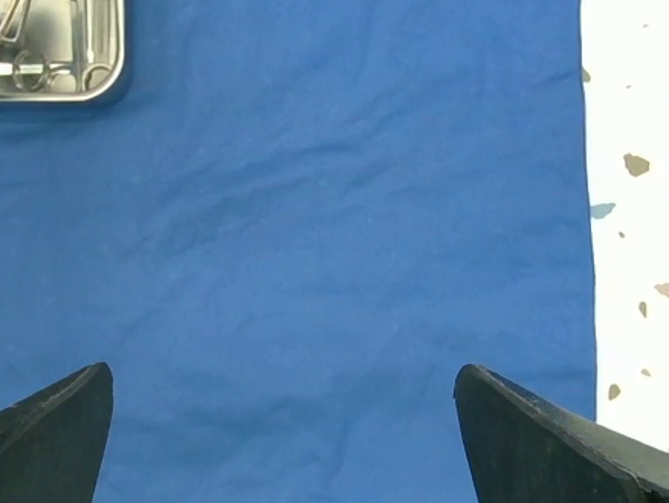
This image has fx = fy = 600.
please estimate depth for point (365,378)
Report lengths in centimeters.
Answer: 41.0 cm
What is the distance between the camera and point (428,369), in centimeters?
Answer: 41.3 cm
If you measured straight from point (303,477) to point (228,315) with a ruler, what would you get, in centimeters?
Answer: 12.4 cm
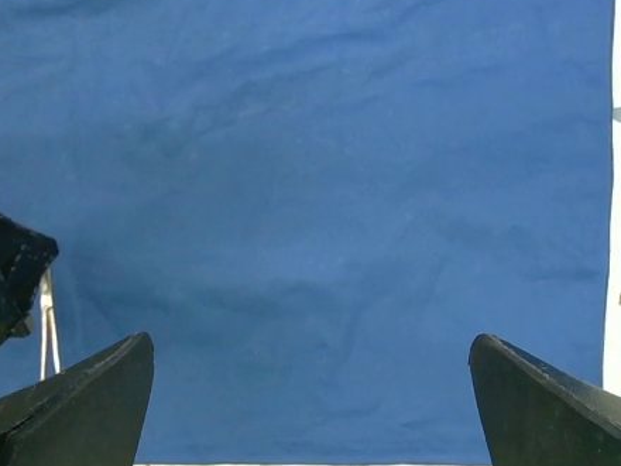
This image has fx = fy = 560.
please estimate depth for point (424,297)
Report lengths in centimeters.
Answer: 38.2 cm
What is the distance between the camera and point (113,23), in centimeters?
Answer: 39.8 cm
If you measured straight from point (463,345) to point (604,12) with a ruler, what would you get, in centimeters?
Answer: 24.3 cm
